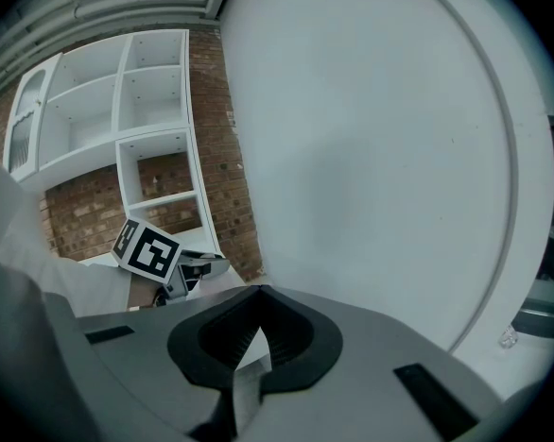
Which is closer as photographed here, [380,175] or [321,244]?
[380,175]

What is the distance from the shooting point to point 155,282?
152 mm

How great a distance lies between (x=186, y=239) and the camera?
647 millimetres

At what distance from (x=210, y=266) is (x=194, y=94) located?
1.021m

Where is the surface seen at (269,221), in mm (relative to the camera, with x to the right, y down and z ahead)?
(-37, 3, 757)

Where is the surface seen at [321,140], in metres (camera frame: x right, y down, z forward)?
(0.135, -0.235, 0.376)

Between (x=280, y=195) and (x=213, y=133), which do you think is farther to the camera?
(x=213, y=133)

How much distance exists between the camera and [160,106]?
476mm

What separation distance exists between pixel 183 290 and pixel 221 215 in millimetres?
688

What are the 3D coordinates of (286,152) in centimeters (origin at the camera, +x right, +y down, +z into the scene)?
(4.0, -26.1, 50.9)

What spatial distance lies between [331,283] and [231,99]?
1.180m

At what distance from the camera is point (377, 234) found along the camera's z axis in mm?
328

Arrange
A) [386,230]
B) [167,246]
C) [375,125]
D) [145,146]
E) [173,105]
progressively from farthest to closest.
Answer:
[173,105]
[145,146]
[386,230]
[375,125]
[167,246]

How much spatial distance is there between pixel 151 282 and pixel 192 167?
0.444 meters

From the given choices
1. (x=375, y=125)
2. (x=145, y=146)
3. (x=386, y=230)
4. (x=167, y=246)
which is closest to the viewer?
(x=167, y=246)

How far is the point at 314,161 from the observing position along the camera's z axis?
0.424 m

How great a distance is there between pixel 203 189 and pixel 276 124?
0.387 m

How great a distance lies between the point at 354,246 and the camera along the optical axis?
0.395 m

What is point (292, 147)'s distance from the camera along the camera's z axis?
477 mm

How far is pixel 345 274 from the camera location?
44.4cm

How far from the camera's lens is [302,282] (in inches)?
26.24

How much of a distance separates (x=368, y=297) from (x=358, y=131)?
47.1 centimetres

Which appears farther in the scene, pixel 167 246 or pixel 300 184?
pixel 300 184
